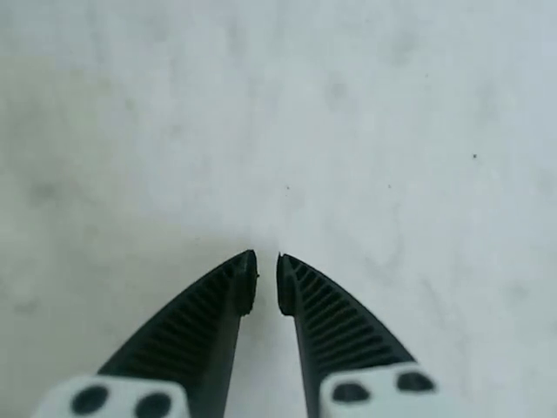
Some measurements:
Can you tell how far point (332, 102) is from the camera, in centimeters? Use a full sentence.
The distance from the camera to point (332, 102) is 15.4 centimeters.

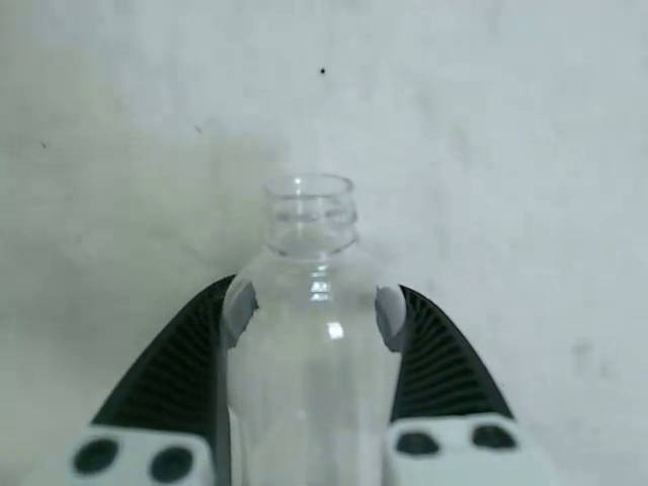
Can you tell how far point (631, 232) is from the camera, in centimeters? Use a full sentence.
The distance from the camera to point (631, 232) is 14.2 centimeters.

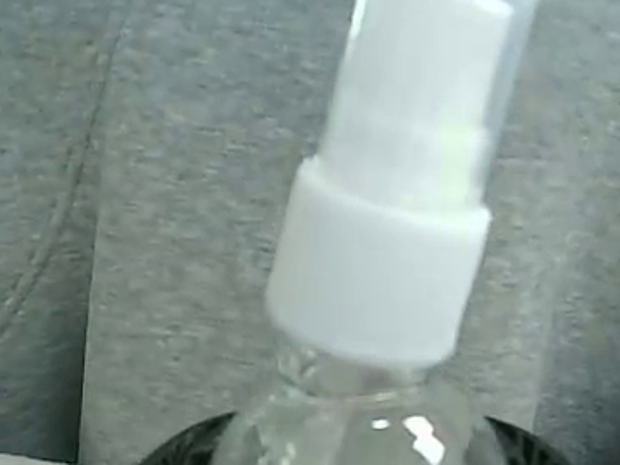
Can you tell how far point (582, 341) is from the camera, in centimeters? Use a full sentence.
The distance from the camera to point (582, 341) is 26.0 centimeters.

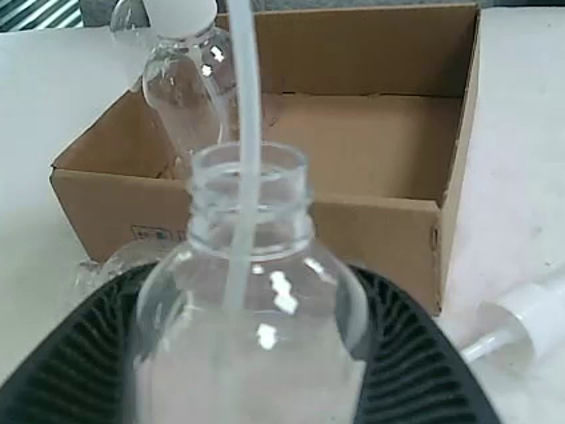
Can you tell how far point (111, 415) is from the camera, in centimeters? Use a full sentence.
The distance from the camera to point (111, 415) is 8.8 centimeters.

